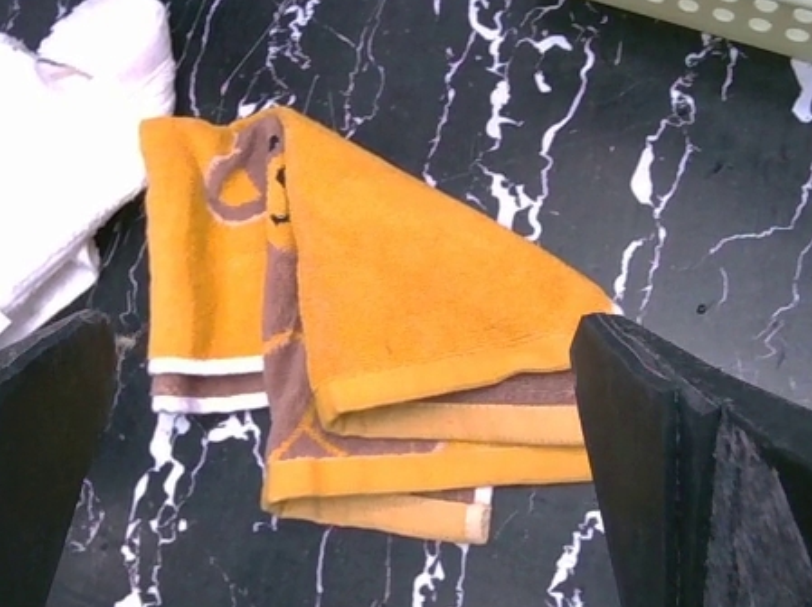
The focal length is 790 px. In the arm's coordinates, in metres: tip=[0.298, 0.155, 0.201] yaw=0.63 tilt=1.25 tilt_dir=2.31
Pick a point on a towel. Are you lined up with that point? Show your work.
Towel: at (358, 309)
Going straight down, the gripper lands at: (486, 429)
Error right in the image: about -0.044 m
Error up in the image: about 0.045 m
Image right, in the arm's axes = (cos(yaw), sin(yaw)) = (cos(0.63), sin(0.63)) = (0.808, 0.589)
Image up, in the arm's axes = (-sin(yaw), cos(yaw)) = (-0.589, 0.808)
Move = error right * image right + error up * image up = -0.044 * (0.808, 0.589) + 0.045 * (-0.589, 0.808) = (-0.062, 0.010) m
Goal = tip + move = (0.298, 0.155) + (-0.062, 0.010) = (0.236, 0.165) m
Length of the move = sqrt((-0.062)^2 + 0.010^2) = 0.063 m
Lined up (within 0.02 m)? 0.063 >= 0.02, so no
